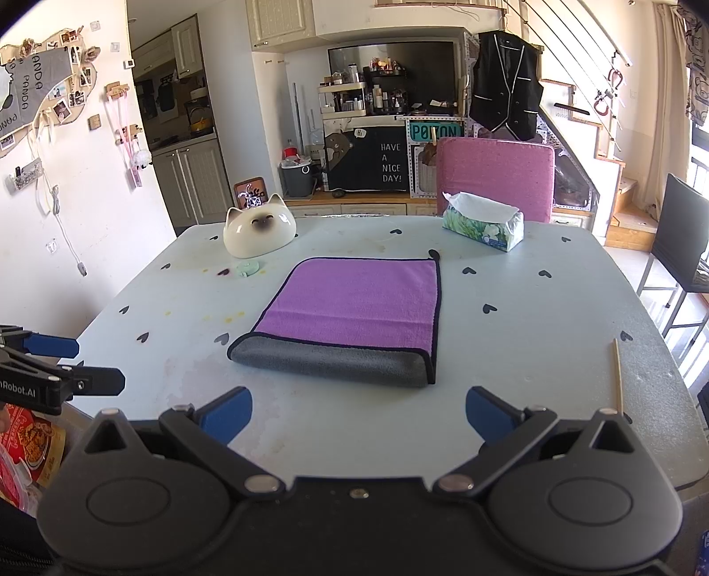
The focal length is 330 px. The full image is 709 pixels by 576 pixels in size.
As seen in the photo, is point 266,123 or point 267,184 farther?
point 267,184

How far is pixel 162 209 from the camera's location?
1.325 metres

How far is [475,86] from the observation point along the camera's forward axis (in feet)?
5.125

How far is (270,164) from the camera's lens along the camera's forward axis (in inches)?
87.31

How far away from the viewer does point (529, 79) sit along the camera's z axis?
1425mm

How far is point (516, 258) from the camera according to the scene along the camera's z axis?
2.030ft

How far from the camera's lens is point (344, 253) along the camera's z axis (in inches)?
27.05

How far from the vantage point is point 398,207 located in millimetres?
2225

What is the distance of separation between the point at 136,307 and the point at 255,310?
318mm

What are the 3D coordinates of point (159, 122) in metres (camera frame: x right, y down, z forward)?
(-2.056, -1.872, 2.495)

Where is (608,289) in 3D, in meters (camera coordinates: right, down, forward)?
(0.479, -0.034, 0.508)

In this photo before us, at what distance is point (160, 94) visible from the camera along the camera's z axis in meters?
2.310

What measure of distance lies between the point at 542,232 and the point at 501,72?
1477 millimetres

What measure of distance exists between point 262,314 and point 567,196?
7.359 ft

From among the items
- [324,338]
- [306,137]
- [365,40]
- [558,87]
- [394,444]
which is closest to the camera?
[394,444]

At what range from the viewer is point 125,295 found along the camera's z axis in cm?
66.0

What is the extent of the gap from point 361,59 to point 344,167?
871 mm

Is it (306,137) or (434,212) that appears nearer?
(434,212)

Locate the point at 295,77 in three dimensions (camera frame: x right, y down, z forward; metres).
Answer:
(-0.528, -1.836, 2.137)

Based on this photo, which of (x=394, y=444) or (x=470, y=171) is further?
(x=470, y=171)

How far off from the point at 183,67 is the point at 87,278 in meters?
1.951

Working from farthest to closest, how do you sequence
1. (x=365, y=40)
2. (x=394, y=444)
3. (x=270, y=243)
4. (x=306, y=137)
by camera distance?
(x=306, y=137) → (x=365, y=40) → (x=270, y=243) → (x=394, y=444)

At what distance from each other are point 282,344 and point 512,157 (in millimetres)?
1807
